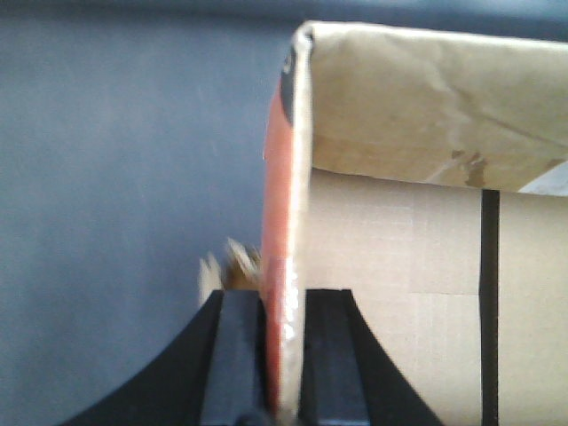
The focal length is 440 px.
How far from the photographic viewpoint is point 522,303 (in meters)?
0.255

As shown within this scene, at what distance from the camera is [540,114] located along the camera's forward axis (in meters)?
0.139

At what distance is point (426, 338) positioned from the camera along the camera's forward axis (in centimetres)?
24.6

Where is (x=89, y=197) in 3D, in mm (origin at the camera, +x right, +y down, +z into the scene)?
(-227, 6, 542)

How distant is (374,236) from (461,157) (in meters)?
0.070

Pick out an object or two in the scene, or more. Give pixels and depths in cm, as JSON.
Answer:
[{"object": "box", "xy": [399, 248], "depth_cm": 23.5}]

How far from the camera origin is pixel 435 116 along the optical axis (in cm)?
14.5

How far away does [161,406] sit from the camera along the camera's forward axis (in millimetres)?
68

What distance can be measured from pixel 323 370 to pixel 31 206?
0.540 meters

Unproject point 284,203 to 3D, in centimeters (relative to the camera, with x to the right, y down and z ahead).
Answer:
(0.2, 0.2, 9.5)

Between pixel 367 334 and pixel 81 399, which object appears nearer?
pixel 367 334

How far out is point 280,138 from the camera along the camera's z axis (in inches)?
4.14

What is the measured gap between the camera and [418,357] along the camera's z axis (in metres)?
0.244

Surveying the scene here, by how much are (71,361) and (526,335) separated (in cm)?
41.6

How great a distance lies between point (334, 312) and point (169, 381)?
36 mm

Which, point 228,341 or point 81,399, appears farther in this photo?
point 81,399

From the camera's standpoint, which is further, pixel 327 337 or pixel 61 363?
pixel 61 363

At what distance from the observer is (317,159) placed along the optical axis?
0.625ft
